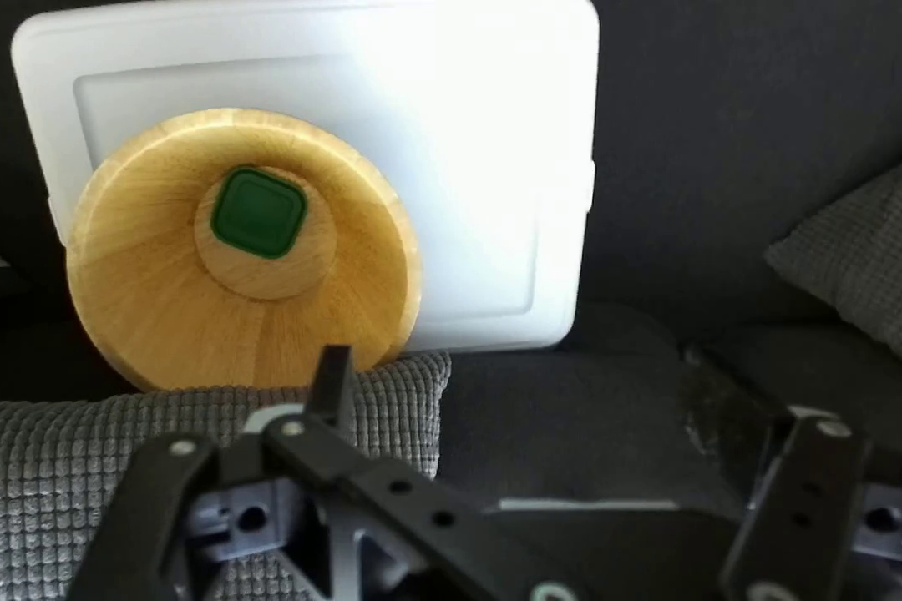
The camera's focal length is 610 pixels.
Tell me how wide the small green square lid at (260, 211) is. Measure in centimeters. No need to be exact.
9 cm
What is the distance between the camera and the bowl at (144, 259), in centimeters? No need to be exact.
61 cm
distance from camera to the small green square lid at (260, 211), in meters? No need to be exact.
0.66 m
